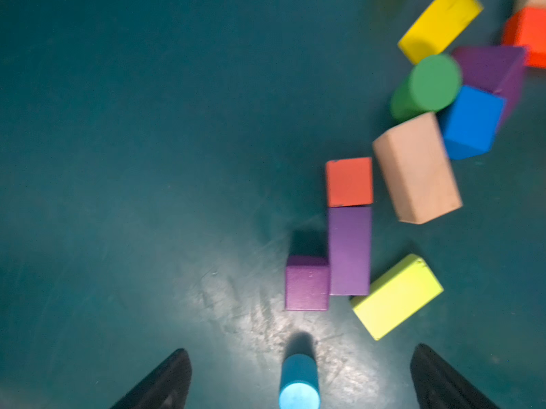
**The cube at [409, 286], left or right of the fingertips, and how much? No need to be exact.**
80mm right

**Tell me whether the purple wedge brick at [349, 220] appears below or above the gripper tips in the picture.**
above

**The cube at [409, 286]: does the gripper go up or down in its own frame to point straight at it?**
down

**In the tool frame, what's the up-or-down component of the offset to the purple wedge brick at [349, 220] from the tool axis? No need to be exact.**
16mm up

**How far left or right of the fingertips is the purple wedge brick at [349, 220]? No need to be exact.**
36mm right

